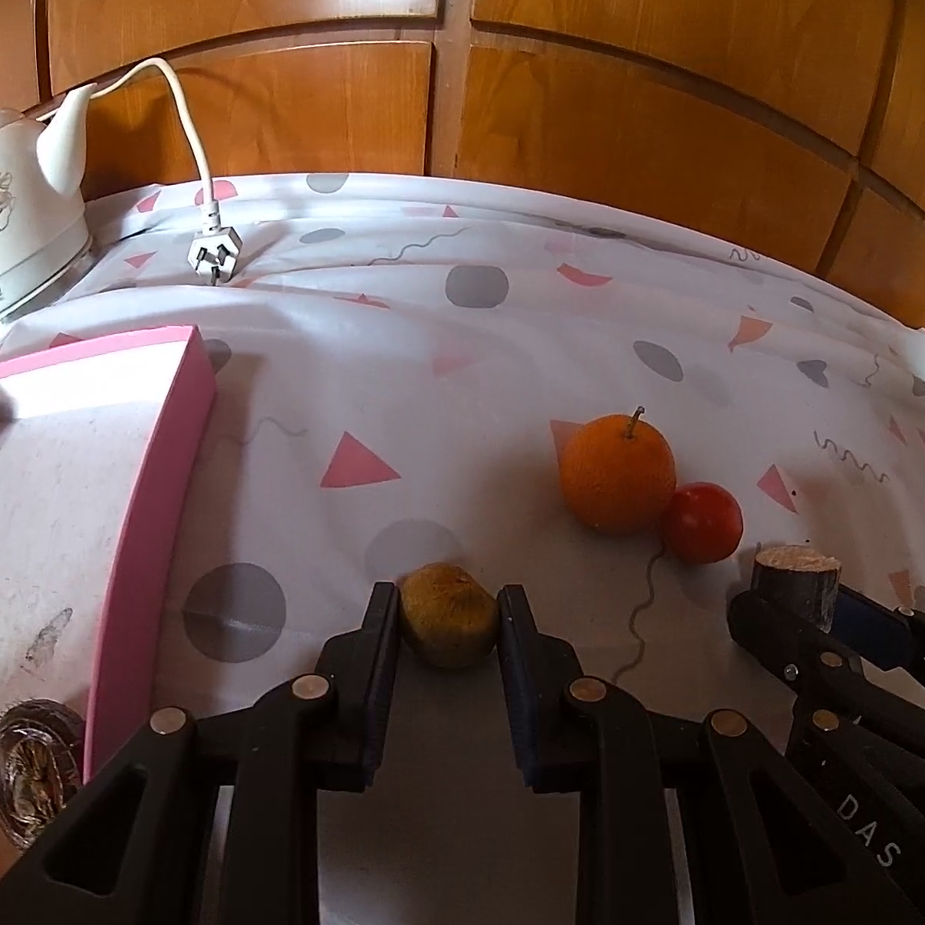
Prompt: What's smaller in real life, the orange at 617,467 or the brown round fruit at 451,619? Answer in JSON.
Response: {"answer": "brown round fruit"}

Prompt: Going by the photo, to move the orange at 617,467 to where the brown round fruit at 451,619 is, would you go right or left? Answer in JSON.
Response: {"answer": "left"}

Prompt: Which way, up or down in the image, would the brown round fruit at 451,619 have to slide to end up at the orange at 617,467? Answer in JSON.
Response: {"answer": "up"}

